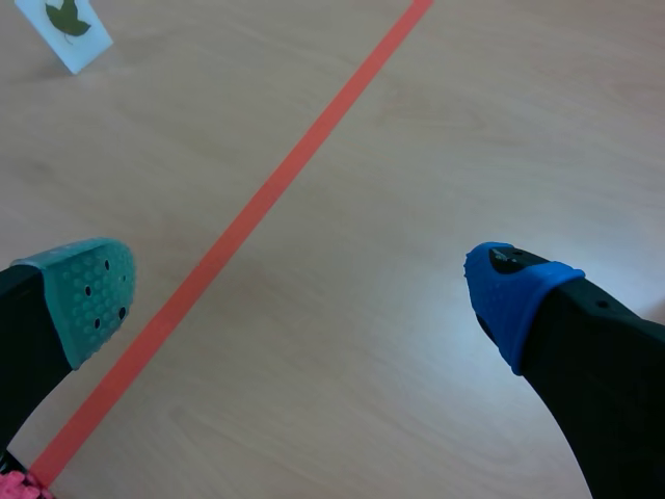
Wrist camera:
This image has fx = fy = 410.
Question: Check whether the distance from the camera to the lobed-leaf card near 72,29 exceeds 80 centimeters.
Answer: No.

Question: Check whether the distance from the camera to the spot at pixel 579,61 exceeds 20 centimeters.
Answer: Yes.

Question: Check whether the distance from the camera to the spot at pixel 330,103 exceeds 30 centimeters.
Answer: Yes.

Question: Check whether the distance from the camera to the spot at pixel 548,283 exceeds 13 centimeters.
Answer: No.

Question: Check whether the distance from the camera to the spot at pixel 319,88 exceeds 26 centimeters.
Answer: Yes.

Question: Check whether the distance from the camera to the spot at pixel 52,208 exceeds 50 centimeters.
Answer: No.

